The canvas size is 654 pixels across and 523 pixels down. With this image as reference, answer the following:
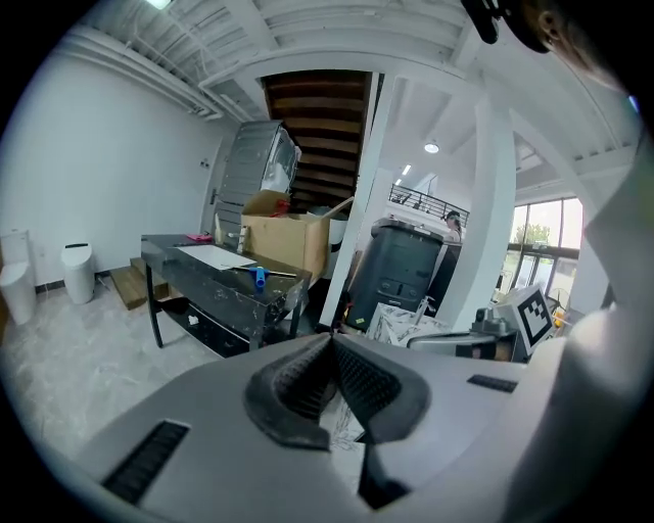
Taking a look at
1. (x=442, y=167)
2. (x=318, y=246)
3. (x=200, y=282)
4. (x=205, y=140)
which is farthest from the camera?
(x=442, y=167)

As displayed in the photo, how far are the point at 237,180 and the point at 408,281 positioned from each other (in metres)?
1.678

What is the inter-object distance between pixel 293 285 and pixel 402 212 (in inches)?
223.23

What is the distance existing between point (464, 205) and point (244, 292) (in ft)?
25.141

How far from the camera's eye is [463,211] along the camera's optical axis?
5.000 m

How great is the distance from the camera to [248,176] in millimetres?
1176

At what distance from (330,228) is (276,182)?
28.45 inches

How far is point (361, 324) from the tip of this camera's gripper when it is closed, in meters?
1.171

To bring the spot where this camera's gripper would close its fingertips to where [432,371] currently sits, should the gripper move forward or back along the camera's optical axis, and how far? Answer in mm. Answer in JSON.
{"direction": "back", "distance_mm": 61}

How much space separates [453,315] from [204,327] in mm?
1586

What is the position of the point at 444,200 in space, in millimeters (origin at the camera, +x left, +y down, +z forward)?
(-4647, -2316, 5034)

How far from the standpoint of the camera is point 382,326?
0.642 meters

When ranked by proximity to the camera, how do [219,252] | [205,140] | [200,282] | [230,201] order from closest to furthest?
1. [200,282]
2. [219,252]
3. [230,201]
4. [205,140]

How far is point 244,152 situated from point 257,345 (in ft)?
5.030

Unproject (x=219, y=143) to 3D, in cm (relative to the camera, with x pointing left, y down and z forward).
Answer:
(198.7, -214.6, 210.9)

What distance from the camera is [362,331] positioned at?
3.796 ft

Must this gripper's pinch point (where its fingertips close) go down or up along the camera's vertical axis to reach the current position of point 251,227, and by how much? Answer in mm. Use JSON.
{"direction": "up", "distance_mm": 260}

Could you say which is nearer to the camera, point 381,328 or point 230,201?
point 381,328

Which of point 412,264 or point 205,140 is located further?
point 205,140

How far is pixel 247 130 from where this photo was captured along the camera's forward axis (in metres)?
1.113

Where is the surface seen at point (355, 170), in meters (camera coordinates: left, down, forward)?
(-0.401, -1.254, 1.975)

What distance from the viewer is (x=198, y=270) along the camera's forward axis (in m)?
0.487

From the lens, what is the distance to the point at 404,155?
4688 mm

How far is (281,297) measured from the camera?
0.529 m

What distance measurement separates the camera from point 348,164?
6.465ft

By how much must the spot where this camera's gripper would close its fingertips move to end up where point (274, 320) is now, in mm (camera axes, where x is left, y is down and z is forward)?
(195, 167, 408)

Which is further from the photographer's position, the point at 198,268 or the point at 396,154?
the point at 396,154
